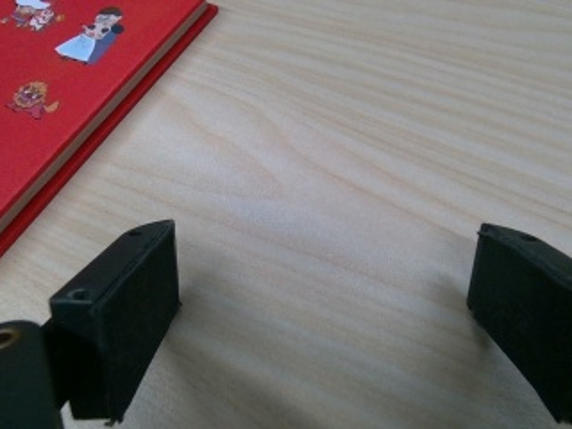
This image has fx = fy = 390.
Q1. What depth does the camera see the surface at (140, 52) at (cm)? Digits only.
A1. 13

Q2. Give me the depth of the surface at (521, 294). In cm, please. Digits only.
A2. 7

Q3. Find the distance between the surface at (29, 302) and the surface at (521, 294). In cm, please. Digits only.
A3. 12

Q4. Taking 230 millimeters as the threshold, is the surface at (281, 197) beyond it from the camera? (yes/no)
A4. No.

